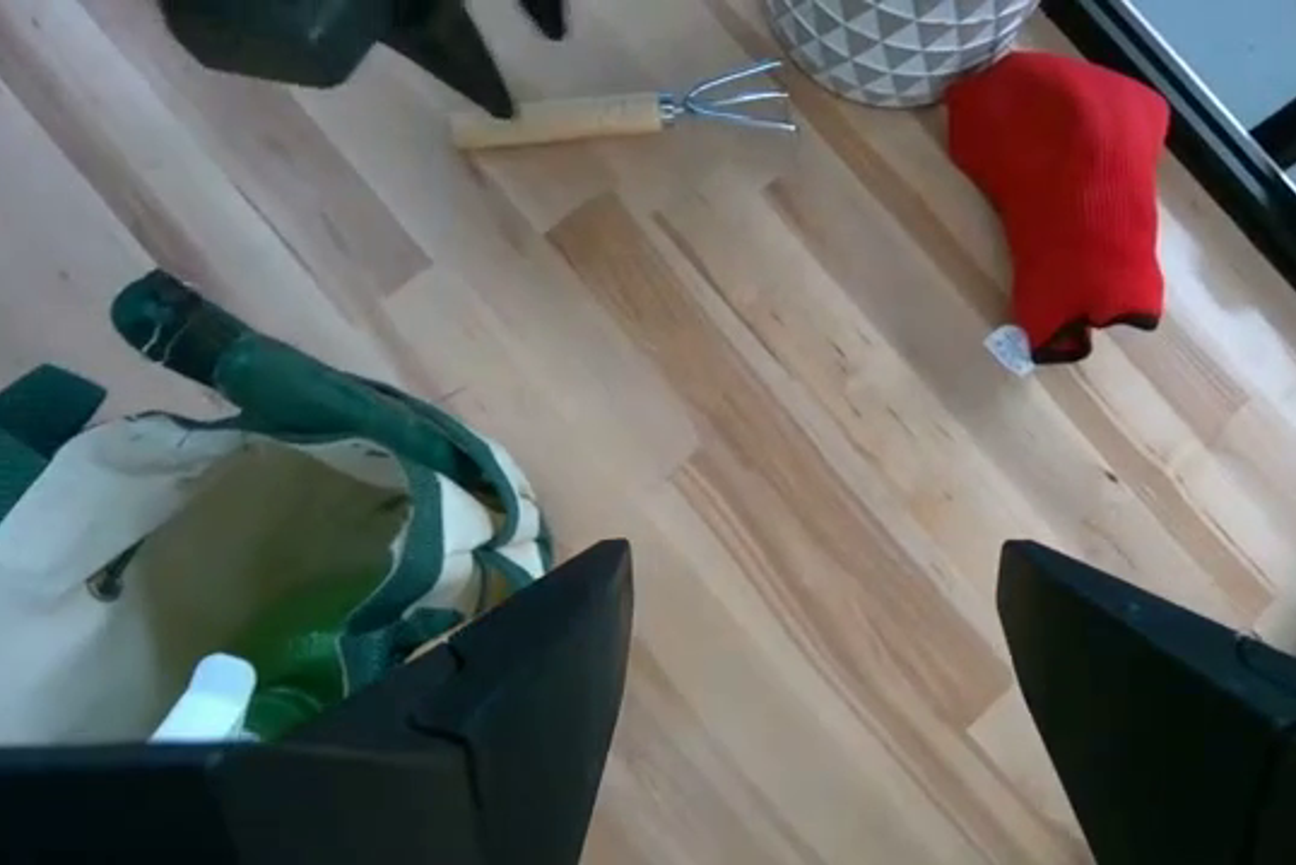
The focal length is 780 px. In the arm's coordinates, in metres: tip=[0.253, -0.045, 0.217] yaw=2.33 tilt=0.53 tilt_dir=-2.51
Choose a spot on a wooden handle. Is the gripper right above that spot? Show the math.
Wooden handle: at (601, 116)
Spot straight below the gripper: (738, 568)
Gap right in the image ≈ -0.064 m
Gap up in the image ≈ 0.197 m
Image right, in the arm's axes = (cos(yaw), sin(yaw)) = (cos(2.33), sin(2.33)) = (-0.688, 0.725)
Image up, in the arm's axes = (-sin(yaw), cos(yaw)) = (-0.725, -0.688)
Move = gap right × image right + gap up × image up = -0.064 × (-0.688, 0.725) + 0.197 × (-0.725, -0.688) = (-0.099, -0.182) m
Goal = tip + move = (0.253, -0.045) + (-0.099, -0.182) = (0.154, -0.227) m
Distance to move = √((-0.099)² + (-0.182)²) = 0.207 m
Lined up (within 0.02 m)? 0.207 ≥ 0.02, so no
